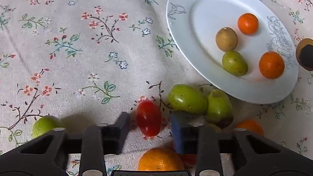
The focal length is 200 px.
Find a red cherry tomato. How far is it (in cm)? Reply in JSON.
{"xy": [148, 121], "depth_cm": 14.9}
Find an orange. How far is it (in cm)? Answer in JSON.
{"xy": [160, 159], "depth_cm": 13.2}
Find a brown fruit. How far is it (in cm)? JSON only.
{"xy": [226, 39], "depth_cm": 20.6}
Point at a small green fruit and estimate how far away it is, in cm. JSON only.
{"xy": [44, 125], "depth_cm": 12.8}
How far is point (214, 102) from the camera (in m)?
0.17
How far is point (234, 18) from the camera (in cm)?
26.2
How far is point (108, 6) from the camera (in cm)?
23.4
